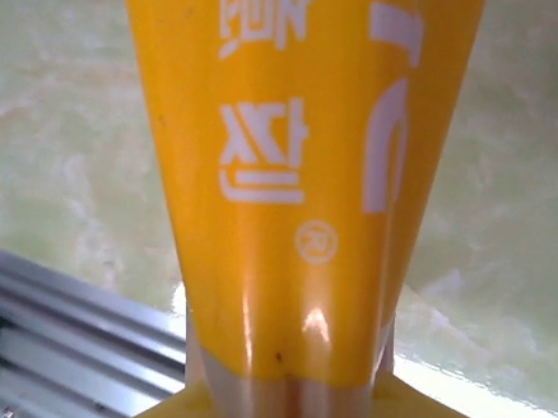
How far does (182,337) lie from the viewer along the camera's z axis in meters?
0.33

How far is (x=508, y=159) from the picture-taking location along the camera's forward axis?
26.1 cm

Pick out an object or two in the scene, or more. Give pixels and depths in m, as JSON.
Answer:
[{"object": "yellow bag", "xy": [302, 91], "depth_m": 0.056}]

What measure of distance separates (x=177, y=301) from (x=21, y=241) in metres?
0.14

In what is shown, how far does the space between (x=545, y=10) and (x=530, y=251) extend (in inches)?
4.94

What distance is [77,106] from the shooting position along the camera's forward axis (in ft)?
1.15

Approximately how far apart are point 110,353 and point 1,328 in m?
0.10

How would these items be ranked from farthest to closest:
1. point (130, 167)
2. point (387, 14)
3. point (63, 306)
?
point (63, 306) → point (130, 167) → point (387, 14)

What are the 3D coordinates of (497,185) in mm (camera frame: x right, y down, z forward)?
(116, -13, 263)

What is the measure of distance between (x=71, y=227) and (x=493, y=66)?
29.1 cm

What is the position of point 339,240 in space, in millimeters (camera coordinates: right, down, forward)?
(7, 4, 56)

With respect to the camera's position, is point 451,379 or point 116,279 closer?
point 451,379

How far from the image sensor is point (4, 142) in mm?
372

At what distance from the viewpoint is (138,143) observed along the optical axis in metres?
0.33

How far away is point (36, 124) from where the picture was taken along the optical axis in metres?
0.36

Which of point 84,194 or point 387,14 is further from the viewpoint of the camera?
point 84,194

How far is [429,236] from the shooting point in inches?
10.81

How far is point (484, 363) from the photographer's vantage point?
26.7cm
